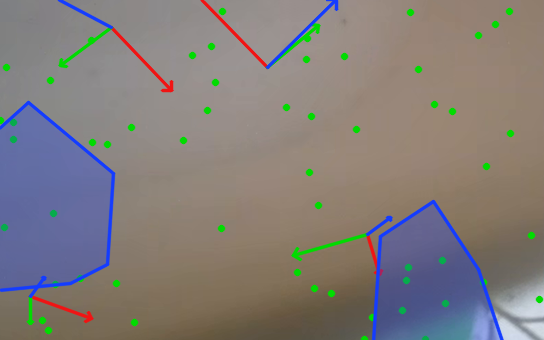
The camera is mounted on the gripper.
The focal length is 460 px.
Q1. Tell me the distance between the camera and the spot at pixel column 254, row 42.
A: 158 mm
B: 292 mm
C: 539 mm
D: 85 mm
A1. D: 85 mm

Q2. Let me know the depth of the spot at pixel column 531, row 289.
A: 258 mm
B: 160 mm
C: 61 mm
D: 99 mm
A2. D: 99 mm

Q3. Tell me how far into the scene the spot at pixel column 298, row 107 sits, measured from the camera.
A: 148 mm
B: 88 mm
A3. B: 88 mm

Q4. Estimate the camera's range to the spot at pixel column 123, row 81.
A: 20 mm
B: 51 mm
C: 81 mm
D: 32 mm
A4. C: 81 mm

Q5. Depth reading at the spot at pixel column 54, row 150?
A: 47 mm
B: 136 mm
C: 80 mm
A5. C: 80 mm

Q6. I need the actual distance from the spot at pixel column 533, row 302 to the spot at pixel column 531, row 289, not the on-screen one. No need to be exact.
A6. 3 mm

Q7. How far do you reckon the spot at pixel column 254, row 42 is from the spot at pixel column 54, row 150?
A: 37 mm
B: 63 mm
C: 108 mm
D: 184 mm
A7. A: 37 mm

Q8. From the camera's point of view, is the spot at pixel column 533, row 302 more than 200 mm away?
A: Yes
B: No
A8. B: No

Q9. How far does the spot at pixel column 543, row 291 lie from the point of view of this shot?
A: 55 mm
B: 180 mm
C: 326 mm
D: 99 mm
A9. D: 99 mm

